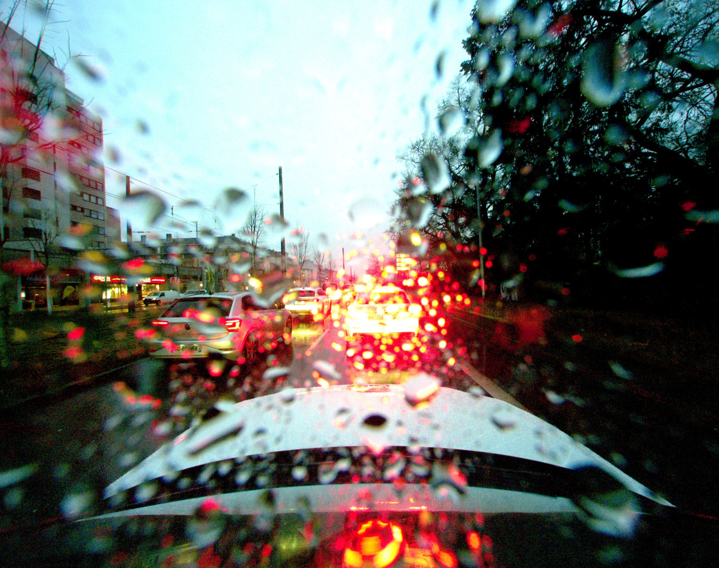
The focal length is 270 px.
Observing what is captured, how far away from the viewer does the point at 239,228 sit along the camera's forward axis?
1452 centimetres

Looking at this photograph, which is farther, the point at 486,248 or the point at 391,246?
the point at 391,246

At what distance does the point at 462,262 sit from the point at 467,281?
1892 mm

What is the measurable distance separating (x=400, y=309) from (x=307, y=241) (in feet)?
65.8

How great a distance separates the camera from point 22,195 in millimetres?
4623

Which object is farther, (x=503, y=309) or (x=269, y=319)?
(x=503, y=309)

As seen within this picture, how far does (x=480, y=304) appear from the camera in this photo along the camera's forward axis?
10899 mm

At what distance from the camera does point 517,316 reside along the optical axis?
828 cm

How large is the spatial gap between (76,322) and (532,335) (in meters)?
20.4

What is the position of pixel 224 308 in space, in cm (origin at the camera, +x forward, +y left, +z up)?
(475, 247, -45)

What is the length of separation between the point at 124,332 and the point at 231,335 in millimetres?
7235

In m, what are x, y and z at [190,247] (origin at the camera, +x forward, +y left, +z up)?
(31.43, 20.34, 4.06)

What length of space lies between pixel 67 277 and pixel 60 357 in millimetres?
42235

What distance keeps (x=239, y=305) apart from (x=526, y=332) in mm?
7610

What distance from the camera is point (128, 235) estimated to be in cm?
1945

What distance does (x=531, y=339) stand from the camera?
6.65m

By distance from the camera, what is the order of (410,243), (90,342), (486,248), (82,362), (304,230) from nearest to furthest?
(82,362), (90,342), (486,248), (304,230), (410,243)

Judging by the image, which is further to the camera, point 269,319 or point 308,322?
point 308,322

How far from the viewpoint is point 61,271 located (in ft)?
120

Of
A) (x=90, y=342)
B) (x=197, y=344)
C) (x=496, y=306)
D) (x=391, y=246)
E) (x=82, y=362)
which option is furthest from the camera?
(x=391, y=246)

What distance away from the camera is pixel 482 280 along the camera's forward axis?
12137mm

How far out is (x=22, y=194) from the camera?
4.62m

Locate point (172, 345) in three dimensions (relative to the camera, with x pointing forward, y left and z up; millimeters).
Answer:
(4570, 3255, -1054)
